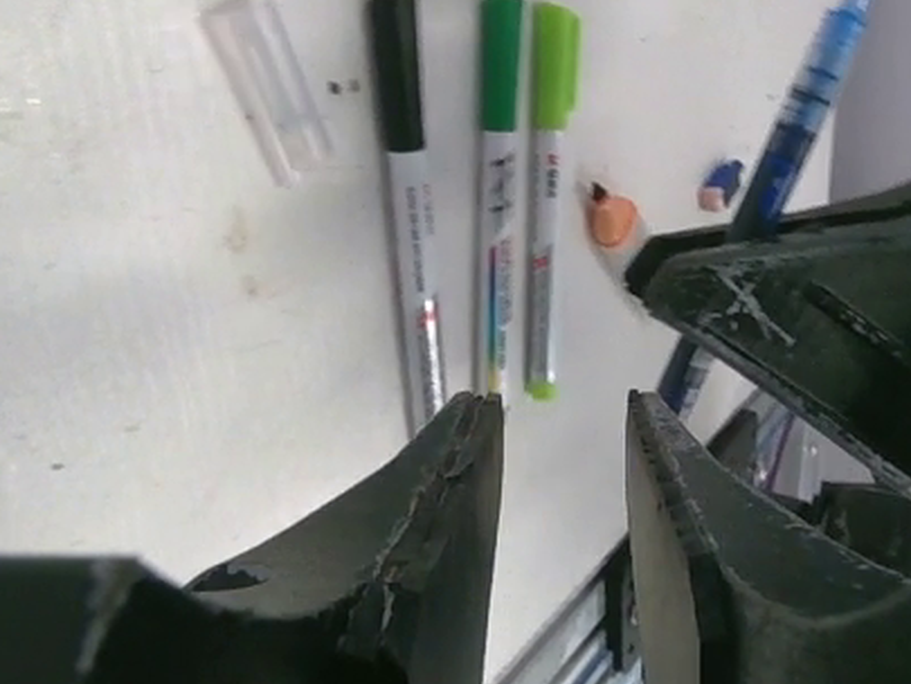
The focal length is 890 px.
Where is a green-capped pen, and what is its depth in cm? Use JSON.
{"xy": [556, 25], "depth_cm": 29.5}
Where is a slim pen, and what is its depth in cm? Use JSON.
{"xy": [392, 7], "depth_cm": 22.6}
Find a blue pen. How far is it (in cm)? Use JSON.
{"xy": [813, 93], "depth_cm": 18.3}
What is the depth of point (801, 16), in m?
0.550
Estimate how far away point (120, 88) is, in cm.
17.5
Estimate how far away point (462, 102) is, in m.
0.270
